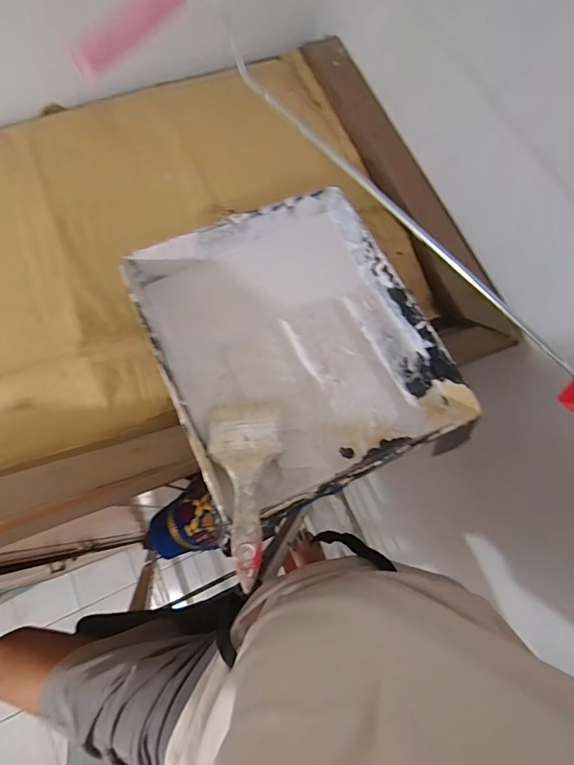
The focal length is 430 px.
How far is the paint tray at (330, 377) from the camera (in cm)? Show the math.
Edges: (233, 214), (339, 489)
Real size: about 33.8 cm
Size in pixels = sqrt((339 - 233)^2 + (489 - 214)^2) = 295 px
Depth = focal length * real size / size in pixels = 430 * 33.8 / 295 = 49.3 cm
